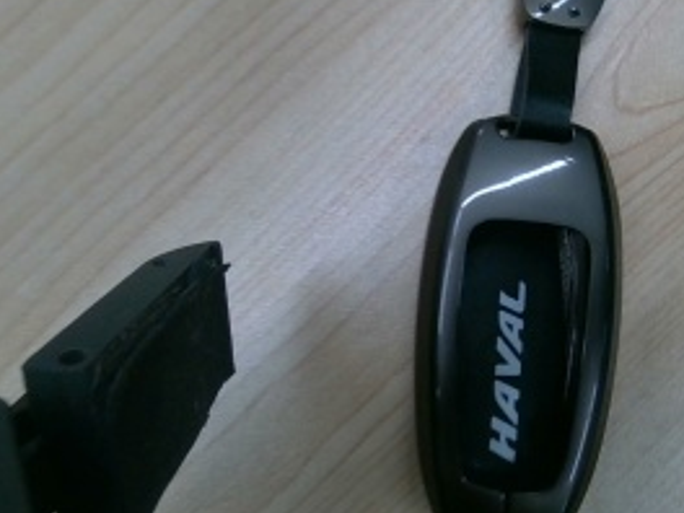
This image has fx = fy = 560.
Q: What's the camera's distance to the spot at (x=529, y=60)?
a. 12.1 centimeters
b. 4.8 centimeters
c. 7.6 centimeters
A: a
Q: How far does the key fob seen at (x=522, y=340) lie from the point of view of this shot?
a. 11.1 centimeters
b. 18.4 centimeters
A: a
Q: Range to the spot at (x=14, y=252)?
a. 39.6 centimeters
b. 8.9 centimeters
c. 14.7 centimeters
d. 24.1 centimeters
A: c
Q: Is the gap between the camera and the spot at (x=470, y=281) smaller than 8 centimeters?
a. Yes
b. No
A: b
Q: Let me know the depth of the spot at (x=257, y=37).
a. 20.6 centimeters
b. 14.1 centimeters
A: b
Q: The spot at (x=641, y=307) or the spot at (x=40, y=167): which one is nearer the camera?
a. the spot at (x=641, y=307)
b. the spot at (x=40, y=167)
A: a
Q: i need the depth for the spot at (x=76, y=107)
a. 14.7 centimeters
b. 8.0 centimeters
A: a
